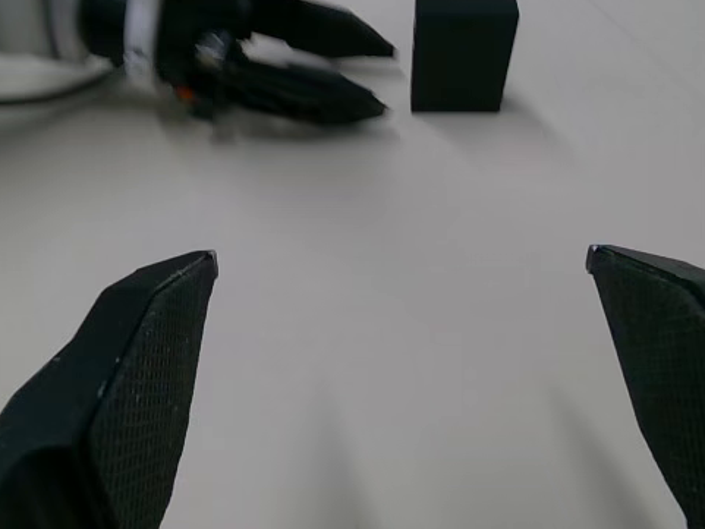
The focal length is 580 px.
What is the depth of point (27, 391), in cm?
6.1
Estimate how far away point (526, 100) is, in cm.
29.5
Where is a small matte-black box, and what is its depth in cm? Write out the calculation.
Location: (465, 32)
Opposite edges: (414, 52), (510, 52)
Size in pixels = 510 - 414 = 96 px
True size ≈ 4.4 cm
Depth = focal length * true size / size in pixels = 580 * 4.4 / 96 = 26.6 cm
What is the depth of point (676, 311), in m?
0.077
